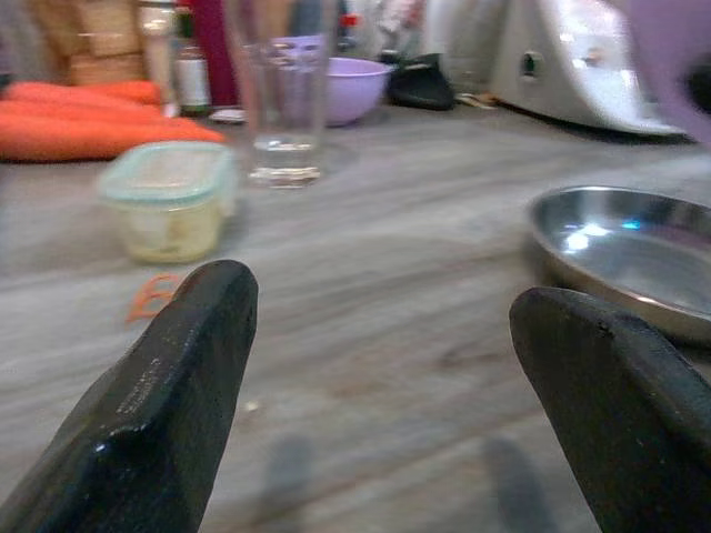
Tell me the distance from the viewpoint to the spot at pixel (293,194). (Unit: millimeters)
353 mm
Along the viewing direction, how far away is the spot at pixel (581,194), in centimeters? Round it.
29 cm
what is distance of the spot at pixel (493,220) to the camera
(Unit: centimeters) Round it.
33 cm
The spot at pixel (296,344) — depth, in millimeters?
203 mm
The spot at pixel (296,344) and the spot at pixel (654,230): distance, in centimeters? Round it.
24 cm
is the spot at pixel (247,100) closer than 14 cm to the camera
no
